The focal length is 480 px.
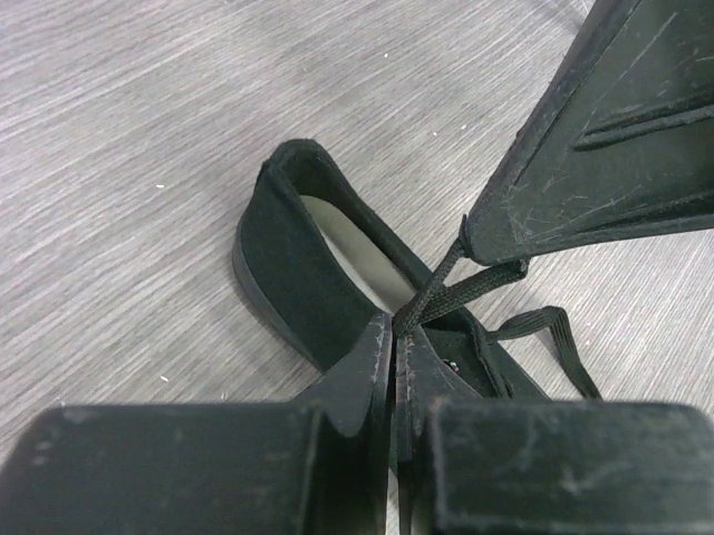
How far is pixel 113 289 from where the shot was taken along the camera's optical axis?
214mm

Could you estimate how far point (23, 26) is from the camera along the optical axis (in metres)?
0.240

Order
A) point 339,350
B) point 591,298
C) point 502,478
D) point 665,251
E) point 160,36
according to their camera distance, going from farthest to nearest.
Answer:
point 665,251 → point 591,298 → point 160,36 → point 339,350 → point 502,478

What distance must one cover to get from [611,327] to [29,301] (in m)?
0.297

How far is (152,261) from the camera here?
222 mm

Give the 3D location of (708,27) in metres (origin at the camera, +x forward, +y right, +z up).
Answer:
(0.087, 0.068, 0.047)

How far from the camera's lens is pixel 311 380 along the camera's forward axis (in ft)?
0.737

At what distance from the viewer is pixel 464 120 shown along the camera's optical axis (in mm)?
295

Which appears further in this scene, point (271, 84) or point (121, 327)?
point (271, 84)

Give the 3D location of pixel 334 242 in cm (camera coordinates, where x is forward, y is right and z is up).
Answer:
(19.0, -0.8, 1.0)

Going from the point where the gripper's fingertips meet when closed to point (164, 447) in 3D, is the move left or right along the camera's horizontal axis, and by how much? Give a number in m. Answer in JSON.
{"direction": "left", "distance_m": 0.023}

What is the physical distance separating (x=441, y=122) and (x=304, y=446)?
0.922ft

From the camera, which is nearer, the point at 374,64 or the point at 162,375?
the point at 162,375

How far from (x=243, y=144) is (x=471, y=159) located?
0.132 m

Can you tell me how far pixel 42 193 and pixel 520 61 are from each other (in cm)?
29.2

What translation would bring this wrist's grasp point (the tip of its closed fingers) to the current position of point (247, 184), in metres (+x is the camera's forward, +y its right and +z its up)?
(0.096, -0.064, 0.060)

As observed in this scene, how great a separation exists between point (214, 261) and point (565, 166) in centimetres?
16.8

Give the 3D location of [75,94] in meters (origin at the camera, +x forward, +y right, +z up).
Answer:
(0.236, -0.131, 0.081)

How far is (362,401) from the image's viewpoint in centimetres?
8.1

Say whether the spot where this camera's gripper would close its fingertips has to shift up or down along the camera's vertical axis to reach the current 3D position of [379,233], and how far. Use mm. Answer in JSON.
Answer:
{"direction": "up", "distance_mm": 32}

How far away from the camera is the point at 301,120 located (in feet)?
0.867

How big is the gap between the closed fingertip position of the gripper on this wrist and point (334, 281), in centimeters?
4.1

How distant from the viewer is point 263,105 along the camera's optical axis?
0.261 m

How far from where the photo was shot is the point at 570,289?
28.0 centimetres

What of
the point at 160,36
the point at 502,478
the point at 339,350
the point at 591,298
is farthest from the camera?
the point at 591,298

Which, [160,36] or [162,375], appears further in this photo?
[160,36]

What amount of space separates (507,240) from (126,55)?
0.224m
